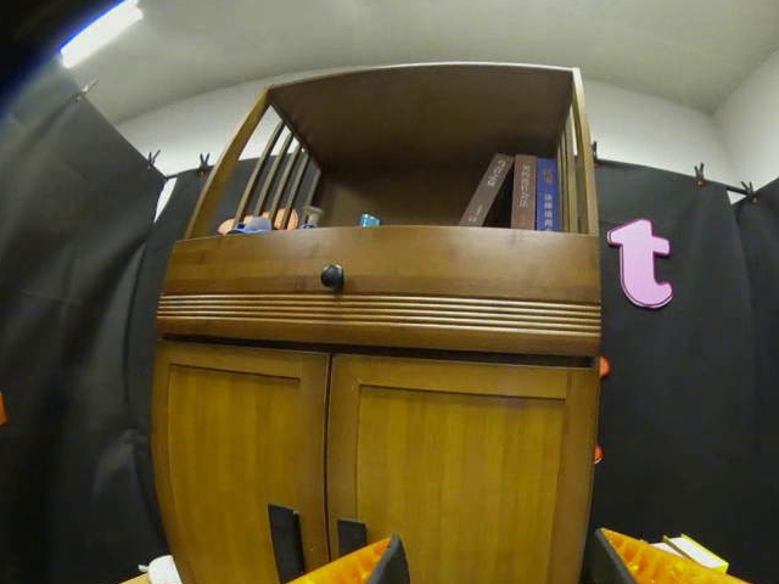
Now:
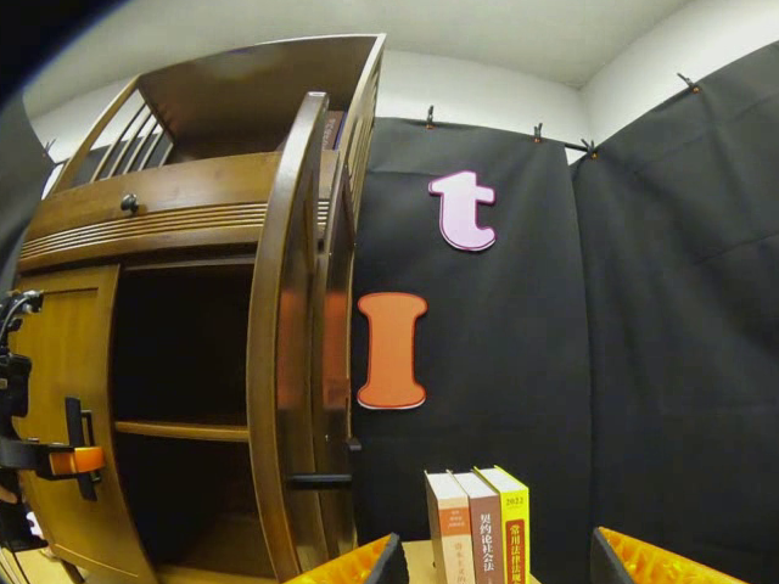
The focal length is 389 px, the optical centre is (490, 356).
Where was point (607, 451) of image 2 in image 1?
[748, 509]
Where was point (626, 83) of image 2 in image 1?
[766, 116]
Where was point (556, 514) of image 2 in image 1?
hidden
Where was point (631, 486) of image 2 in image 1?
[761, 543]
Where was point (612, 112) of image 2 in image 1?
[757, 148]
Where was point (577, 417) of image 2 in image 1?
[728, 475]
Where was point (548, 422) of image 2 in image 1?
[702, 479]
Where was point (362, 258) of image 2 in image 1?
hidden
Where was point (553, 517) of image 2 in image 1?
hidden
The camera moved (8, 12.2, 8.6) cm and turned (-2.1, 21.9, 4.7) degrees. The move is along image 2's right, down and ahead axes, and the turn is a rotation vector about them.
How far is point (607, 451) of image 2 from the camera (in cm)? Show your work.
Same point in image 1: (748, 509)
Lens distortion: too large to triangulate
Estimated depth ≈ 110.9 cm
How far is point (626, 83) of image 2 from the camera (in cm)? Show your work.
Same point in image 1: (766, 116)
Lens distortion: too large to triangulate
Estimated depth ≈ 177.8 cm
